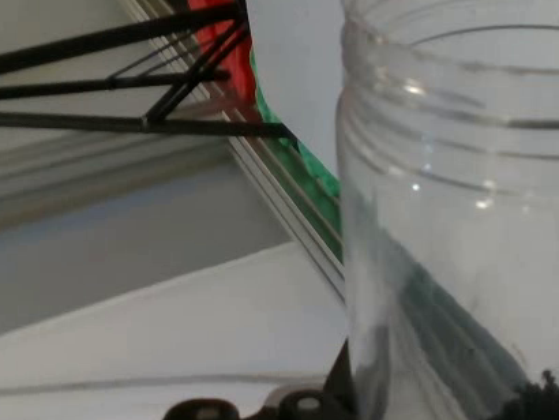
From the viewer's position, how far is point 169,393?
808 mm

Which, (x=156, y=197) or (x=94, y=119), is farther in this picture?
(x=156, y=197)

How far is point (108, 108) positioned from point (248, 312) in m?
0.536

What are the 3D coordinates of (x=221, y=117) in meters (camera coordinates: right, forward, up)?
(-0.082, 1.176, 0.131)

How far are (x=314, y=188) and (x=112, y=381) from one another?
308 millimetres

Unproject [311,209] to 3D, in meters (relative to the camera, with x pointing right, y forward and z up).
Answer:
(0.036, 0.920, 0.001)

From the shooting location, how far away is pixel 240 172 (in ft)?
3.810

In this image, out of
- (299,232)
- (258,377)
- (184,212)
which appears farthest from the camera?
(184,212)

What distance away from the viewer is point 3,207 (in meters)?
1.118

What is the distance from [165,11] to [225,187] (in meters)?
0.639

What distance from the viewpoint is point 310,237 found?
2.971 ft

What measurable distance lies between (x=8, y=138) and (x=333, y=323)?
1.985ft

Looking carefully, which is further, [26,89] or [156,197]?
[156,197]

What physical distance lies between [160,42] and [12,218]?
499 mm

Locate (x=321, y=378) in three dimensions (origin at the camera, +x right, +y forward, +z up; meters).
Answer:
(0.040, 0.790, -0.162)

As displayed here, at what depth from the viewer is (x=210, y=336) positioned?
2.851 feet

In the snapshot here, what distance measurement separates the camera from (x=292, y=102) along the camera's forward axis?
2.583 ft

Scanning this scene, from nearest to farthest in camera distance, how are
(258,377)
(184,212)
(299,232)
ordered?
(258,377) < (299,232) < (184,212)

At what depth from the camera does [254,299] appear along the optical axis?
91.1 cm

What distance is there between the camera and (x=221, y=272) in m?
0.964

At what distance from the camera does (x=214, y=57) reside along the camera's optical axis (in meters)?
0.937

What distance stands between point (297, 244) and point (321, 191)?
0.251 ft

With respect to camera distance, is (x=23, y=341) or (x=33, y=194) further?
(x=33, y=194)
